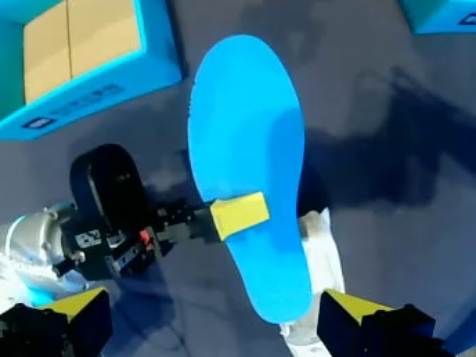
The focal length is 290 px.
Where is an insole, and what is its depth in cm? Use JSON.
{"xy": [249, 166], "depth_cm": 21.4}
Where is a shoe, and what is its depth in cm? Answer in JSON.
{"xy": [320, 258], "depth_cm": 37.2}
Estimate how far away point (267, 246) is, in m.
0.229
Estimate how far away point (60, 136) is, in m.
0.514
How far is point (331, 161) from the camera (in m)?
0.417
